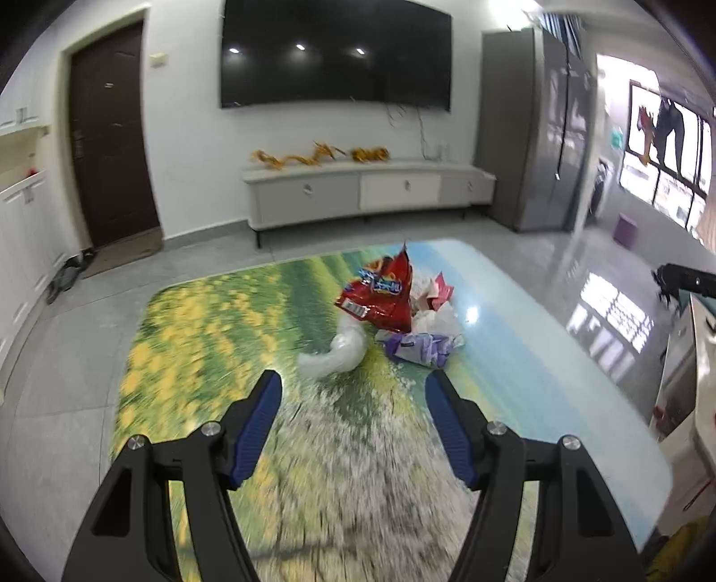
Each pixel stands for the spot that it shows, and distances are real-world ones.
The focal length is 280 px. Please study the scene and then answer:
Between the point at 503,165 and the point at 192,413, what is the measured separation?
91.79 inches

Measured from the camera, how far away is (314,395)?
24.4cm

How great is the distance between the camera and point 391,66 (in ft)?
4.17

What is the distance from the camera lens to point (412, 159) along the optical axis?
179.2 cm

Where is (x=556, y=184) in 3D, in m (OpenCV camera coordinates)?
(1.699, -0.983, 1.680)

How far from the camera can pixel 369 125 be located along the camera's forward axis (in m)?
1.55

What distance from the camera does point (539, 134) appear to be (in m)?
1.34

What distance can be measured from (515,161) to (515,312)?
1.94 metres

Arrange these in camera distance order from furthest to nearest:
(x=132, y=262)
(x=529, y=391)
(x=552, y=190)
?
(x=552, y=190), (x=132, y=262), (x=529, y=391)

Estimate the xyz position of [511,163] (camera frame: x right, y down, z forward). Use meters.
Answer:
(1.202, -1.058, 1.657)

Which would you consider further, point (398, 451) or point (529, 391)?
point (529, 391)

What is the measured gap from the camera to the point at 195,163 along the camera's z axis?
1.28 meters

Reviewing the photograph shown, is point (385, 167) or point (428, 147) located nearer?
point (385, 167)

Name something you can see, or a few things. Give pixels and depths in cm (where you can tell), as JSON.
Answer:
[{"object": "picture-printed table", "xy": [224, 340], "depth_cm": 29.5}, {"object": "clear plastic bag", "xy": [334, 356]}, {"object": "red snack bag", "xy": [385, 293], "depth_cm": 26.4}, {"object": "purple wrapper", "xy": [423, 347], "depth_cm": 25.4}, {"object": "pink packet", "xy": [441, 287], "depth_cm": 33.8}]

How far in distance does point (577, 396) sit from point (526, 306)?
16.6 cm

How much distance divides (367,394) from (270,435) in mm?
96

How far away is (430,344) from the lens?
254mm

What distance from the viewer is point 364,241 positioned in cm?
156.1
